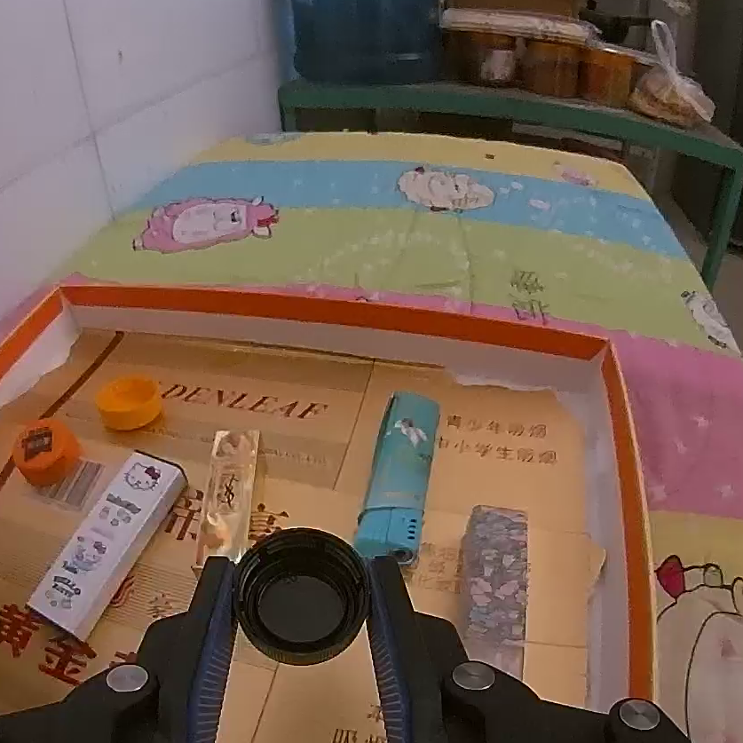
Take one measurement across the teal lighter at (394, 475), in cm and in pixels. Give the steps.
Real span ≈ 2.1 cm
Edge pixels: (371, 471), (428, 482)
Span in the image = √((428 − 371)² + (482 − 471)²) = 58 px
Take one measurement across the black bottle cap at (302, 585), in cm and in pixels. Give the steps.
Real span ≈ 3.1 cm
Edge pixels: (302, 528), (302, 664)
Span in the image = 664 − 528 = 136 px
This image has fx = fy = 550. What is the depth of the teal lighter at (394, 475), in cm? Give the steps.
Depth = focal length × real span / span in the image = 550 × 2.1 / 58 = 19.9 cm
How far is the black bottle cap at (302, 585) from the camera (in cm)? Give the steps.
Depth = focal length × real span / span in the image = 550 × 3.1 / 136 = 12.5 cm
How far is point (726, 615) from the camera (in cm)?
15.7
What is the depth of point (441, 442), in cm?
22.7
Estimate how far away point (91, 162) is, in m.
0.42
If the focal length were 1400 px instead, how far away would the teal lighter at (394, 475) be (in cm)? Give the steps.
Depth = focal length × real span / span in the image = 1400 × 2.1 / 58 = 50.7 cm
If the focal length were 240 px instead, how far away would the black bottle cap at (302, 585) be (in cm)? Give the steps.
Depth = focal length × real span / span in the image = 240 × 3.1 / 136 = 5.5 cm
